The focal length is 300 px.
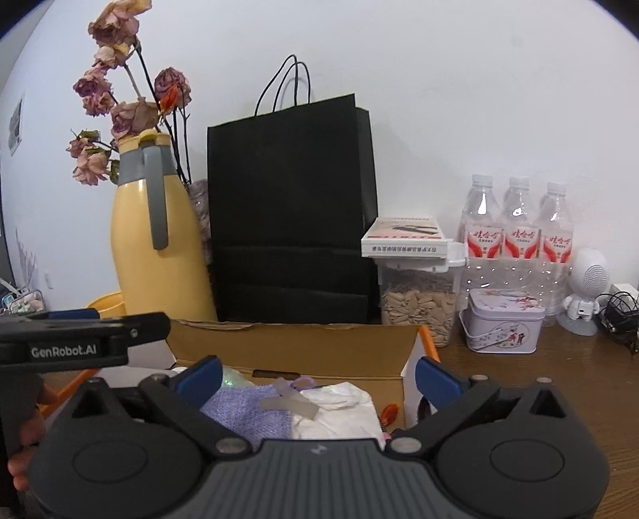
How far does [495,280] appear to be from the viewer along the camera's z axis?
38.8 cm

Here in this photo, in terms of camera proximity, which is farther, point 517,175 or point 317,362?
point 517,175

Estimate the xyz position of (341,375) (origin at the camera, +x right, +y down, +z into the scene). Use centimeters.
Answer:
(2.3, 9.5, 31.1)

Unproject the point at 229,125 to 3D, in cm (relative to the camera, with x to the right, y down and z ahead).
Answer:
(-14.1, -24.9, 39.3)

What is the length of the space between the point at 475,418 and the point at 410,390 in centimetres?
21.9

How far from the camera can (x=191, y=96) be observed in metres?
0.490

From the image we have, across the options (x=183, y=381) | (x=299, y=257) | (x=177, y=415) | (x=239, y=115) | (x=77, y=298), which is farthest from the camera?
(x=77, y=298)

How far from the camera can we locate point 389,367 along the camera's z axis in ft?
1.002

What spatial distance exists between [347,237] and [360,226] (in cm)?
2.4

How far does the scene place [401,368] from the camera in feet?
1.002

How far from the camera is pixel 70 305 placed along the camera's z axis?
100.5cm

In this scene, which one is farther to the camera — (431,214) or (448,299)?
(431,214)

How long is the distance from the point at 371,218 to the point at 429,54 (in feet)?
0.988

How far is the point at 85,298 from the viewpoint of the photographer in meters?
0.911

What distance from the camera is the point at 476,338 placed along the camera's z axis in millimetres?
339

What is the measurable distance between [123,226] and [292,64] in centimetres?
38.2

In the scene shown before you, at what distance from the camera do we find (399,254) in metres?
0.320

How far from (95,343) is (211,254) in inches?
14.65

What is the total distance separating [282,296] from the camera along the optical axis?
443 millimetres

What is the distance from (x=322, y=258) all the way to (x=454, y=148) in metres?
0.271

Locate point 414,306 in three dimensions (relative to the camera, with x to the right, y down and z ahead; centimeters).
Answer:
(11.9, 2.3, 36.2)

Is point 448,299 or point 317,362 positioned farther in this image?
point 448,299

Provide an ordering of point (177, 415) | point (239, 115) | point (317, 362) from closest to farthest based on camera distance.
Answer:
point (177, 415), point (317, 362), point (239, 115)
